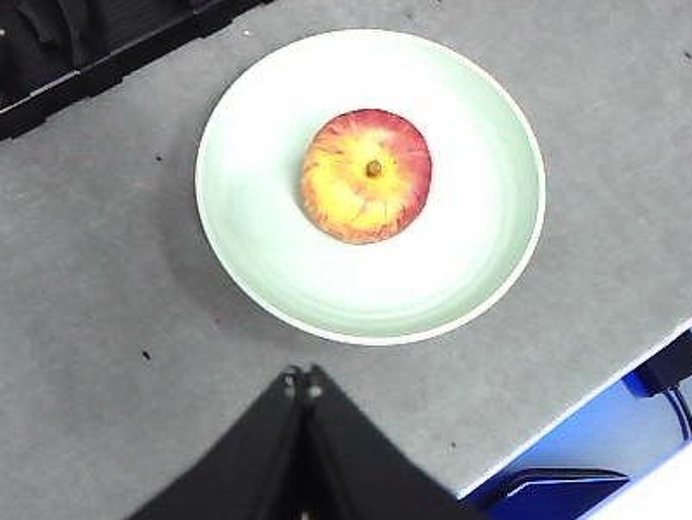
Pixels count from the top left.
1. Depth reading at the green plate, in cm? A rough figure will do. Leave out the unit.
44
2. I'm wondering how far the apple at 368,159 is from the green plate at 402,289. Use cm. A rough figure will do. Leave out the unit.
8
3. How about the green plate, does it exceed 12 cm across? Yes or no?
yes
4. Would you mind estimating how wide the apple is, in cm? A rough figure will do. Leave out the unit.
7
5. What's the depth of the apple in this frame, in cm? A rough figure will do. Leave out the unit.
40
